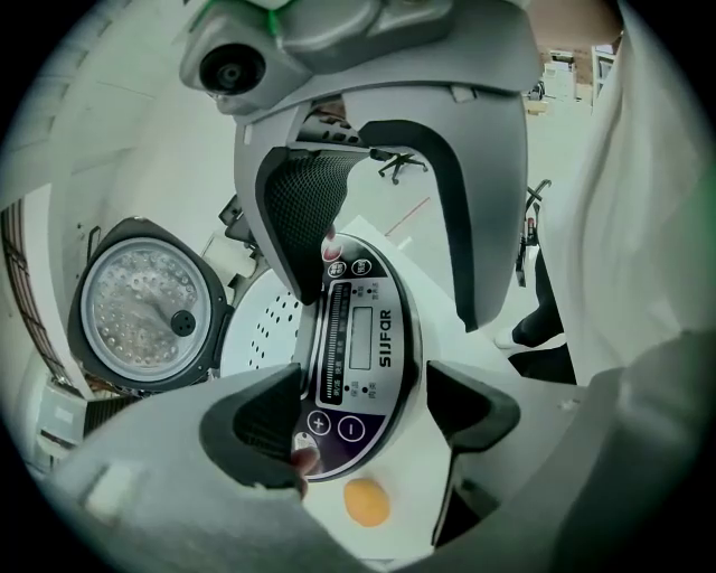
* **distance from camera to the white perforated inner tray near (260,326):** 279mm
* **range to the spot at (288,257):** 108mm
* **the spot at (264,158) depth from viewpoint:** 72mm
